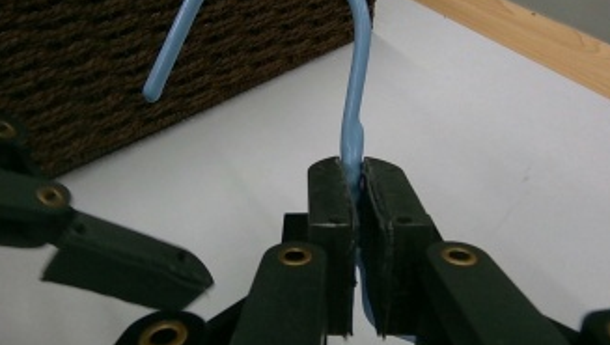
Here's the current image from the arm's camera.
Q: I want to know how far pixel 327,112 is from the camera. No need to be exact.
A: That's 27cm.
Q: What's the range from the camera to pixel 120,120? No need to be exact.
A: Approximately 25cm.
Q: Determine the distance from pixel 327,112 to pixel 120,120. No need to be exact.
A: Approximately 13cm.
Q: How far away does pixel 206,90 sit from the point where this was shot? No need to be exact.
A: It's about 27cm away.
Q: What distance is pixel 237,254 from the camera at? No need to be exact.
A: The camera is 21cm from pixel 237,254.
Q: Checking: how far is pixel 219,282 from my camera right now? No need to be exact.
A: I'd estimate 20cm.
